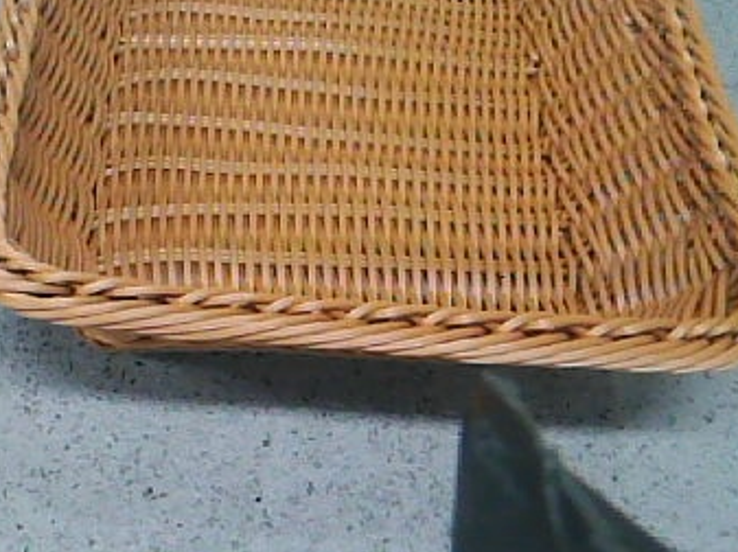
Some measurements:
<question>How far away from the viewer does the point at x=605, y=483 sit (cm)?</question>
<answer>35.3 centimeters.</answer>
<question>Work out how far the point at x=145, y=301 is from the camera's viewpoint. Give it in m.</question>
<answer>0.282 meters.</answer>
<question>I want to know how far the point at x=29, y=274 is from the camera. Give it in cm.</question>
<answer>27.9 centimeters.</answer>
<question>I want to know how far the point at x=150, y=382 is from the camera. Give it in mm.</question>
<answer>343 millimeters.</answer>
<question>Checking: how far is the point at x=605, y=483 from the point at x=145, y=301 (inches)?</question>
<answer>6.4 inches.</answer>
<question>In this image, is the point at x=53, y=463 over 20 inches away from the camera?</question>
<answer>No.</answer>
